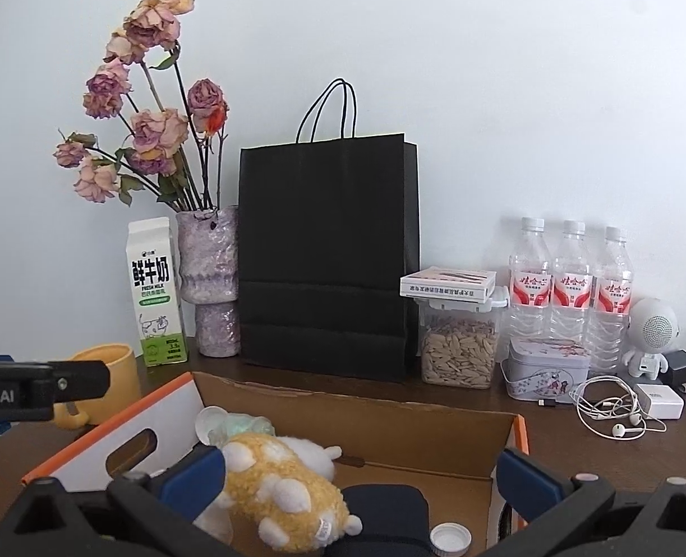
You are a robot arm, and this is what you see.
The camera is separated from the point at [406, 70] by 0.59m.
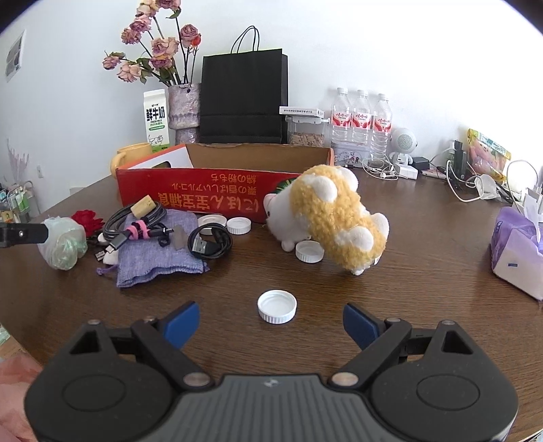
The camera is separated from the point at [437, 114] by 0.60m.
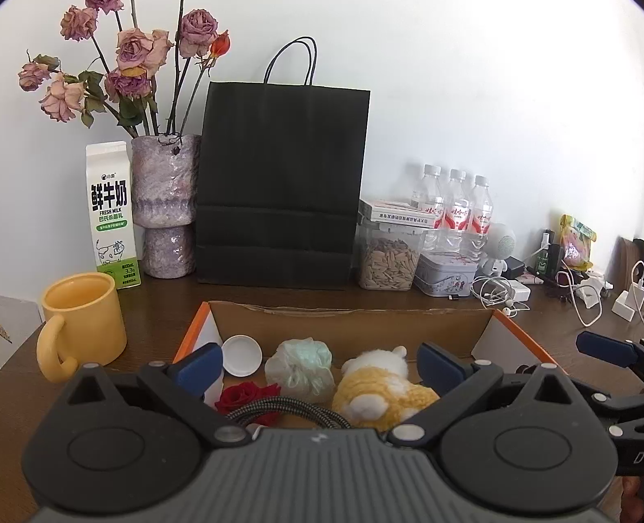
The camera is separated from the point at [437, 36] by 0.48m.
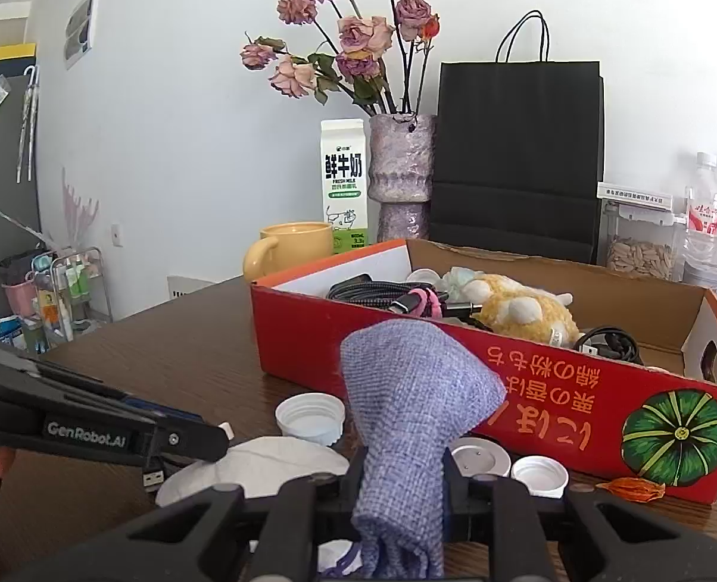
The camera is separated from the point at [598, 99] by 0.49m.
